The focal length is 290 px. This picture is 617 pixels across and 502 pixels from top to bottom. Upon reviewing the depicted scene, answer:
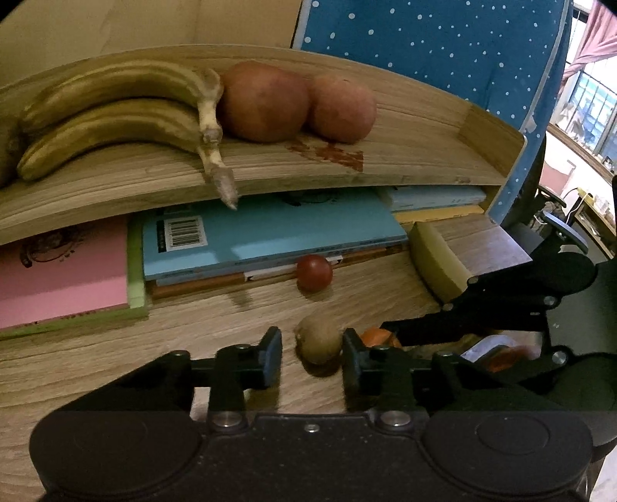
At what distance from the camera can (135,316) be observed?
151 mm

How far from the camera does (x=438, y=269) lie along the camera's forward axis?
0.217 metres

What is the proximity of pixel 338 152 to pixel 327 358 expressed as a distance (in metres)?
0.155

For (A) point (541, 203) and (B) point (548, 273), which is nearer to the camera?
(B) point (548, 273)

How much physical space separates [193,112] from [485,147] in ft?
1.263

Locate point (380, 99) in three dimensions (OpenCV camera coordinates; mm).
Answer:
(75, -184, 274)

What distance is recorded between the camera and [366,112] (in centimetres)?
20.8

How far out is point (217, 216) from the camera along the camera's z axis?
7.80 inches

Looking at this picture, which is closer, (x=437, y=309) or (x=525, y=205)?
(x=437, y=309)

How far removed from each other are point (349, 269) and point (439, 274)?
0.073m

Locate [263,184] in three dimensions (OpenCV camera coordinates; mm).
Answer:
(-29, -51, 174)

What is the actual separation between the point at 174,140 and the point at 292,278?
126 millimetres

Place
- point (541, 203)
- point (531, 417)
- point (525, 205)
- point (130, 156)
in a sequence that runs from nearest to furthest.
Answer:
point (531, 417) < point (130, 156) < point (525, 205) < point (541, 203)

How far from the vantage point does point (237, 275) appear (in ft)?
0.618

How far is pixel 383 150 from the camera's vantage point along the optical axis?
0.811ft

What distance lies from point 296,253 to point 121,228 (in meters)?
0.130

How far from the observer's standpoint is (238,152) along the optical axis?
0.181 m

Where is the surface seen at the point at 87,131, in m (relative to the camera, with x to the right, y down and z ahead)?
(-0.146, -0.088, 0.131)

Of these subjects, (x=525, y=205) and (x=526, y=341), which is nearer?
(x=526, y=341)

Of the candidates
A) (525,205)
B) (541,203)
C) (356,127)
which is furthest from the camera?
(541,203)

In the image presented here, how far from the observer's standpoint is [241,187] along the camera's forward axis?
0.167 meters

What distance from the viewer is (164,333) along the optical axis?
0.503 feet

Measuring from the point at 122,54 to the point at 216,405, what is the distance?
0.230m
